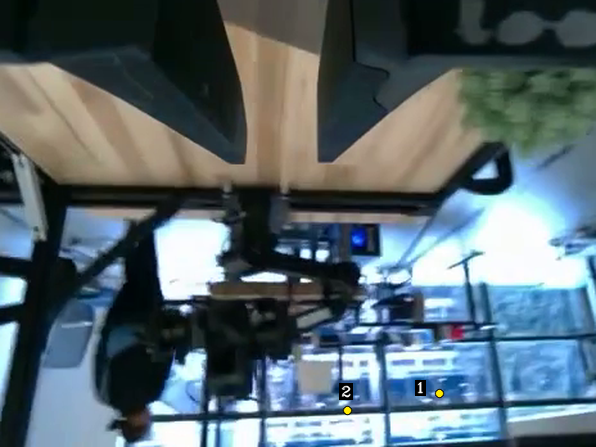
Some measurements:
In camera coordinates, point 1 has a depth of 14 feet.
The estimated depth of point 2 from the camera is 14 feet.
